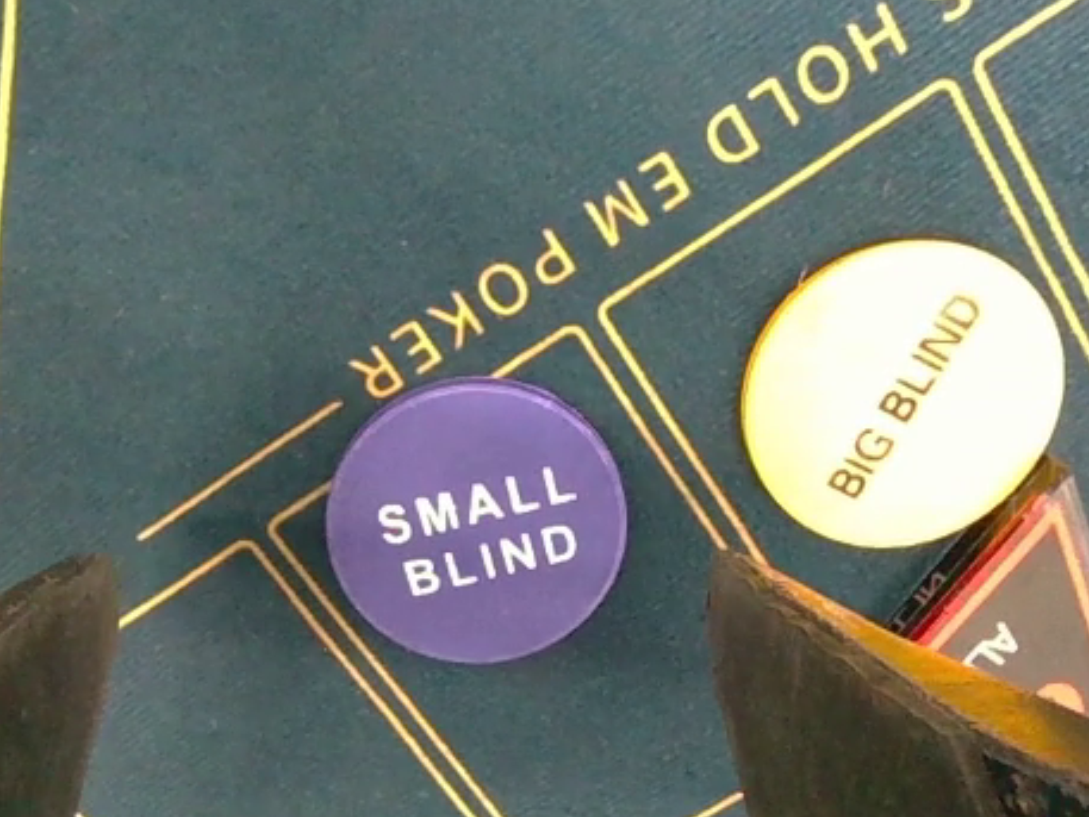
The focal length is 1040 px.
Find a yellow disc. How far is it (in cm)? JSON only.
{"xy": [906, 365], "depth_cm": 15.6}
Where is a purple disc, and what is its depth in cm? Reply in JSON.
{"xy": [477, 515], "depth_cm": 16.3}
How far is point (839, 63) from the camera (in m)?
0.146
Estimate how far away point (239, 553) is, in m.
0.171
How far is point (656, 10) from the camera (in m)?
0.144
